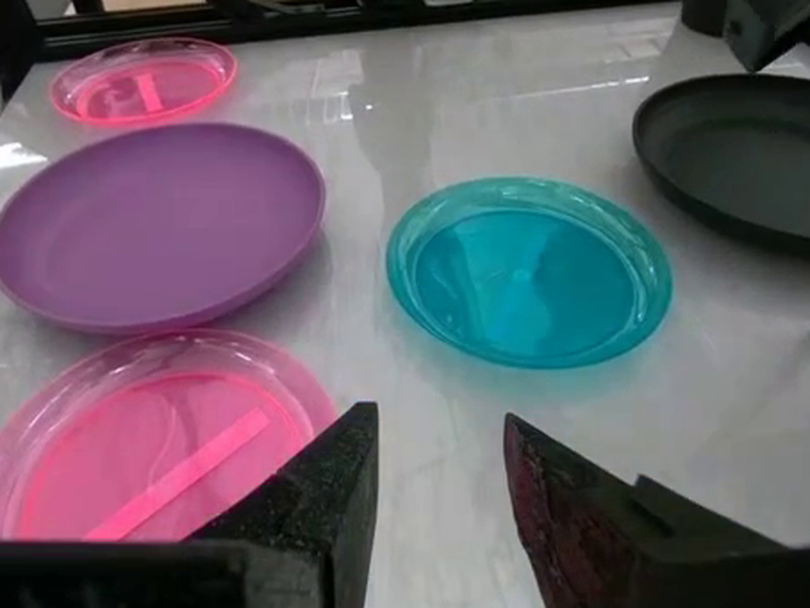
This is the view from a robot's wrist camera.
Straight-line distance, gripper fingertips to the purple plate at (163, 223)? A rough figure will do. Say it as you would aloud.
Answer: thirty-one centimetres
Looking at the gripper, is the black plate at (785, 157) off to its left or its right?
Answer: right
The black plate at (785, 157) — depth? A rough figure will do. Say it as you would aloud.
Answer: thirty-nine centimetres
